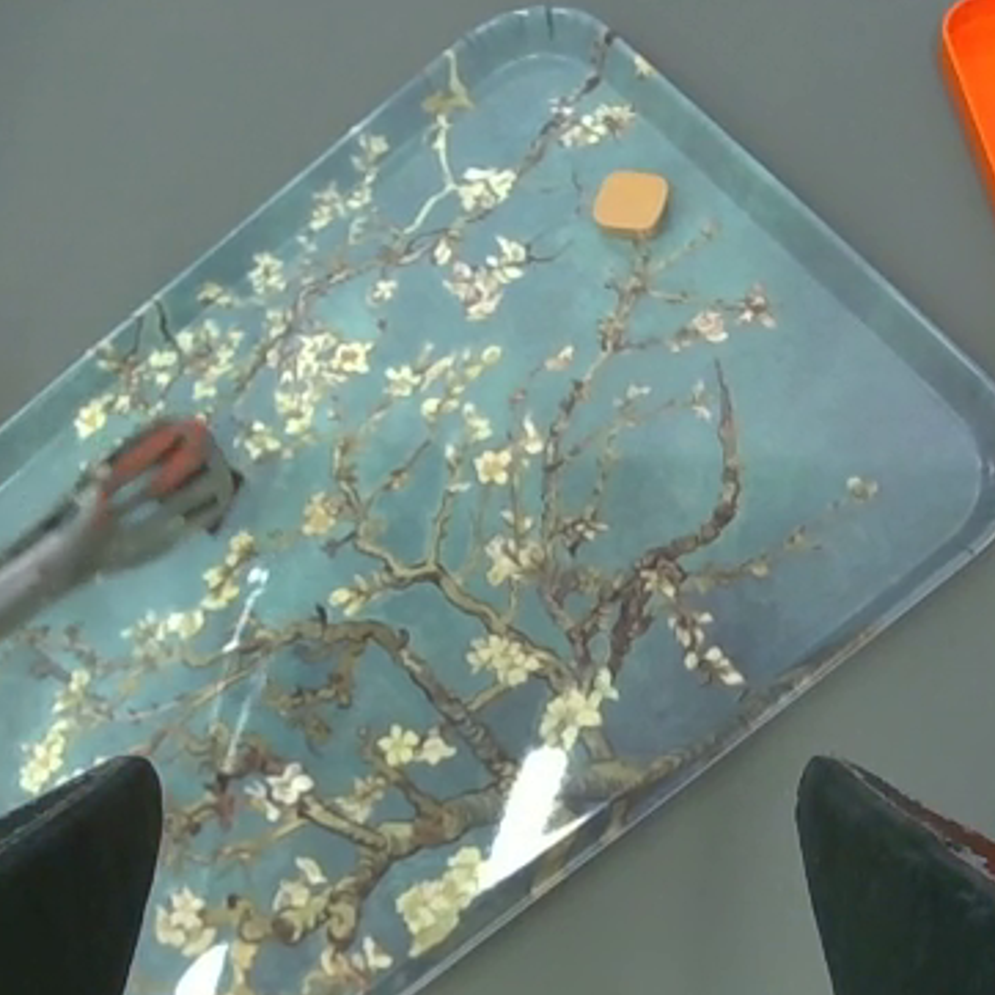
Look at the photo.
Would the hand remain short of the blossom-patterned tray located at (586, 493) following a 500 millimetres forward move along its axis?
no
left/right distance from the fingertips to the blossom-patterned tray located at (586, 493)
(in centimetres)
From here, 3.6 centimetres to the right.
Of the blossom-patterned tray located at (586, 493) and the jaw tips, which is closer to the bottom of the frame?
The jaw tips are nearer the bottom of the frame than the blossom-patterned tray located at (586, 493).
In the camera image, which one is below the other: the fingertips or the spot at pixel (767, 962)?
In the camera image, the spot at pixel (767, 962) is below the fingertips.
